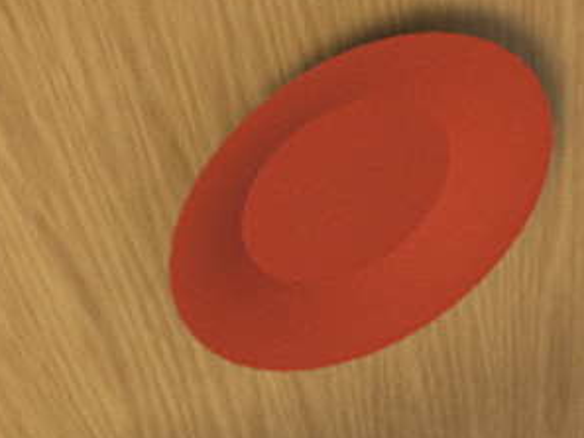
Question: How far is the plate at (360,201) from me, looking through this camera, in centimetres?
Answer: 40.4 cm

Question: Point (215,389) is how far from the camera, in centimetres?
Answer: 44.2 cm

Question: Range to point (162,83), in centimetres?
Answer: 33.8 cm

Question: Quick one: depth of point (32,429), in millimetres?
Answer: 410 mm

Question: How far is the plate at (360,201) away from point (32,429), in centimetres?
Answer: 14.6 cm

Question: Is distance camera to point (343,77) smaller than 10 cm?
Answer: No

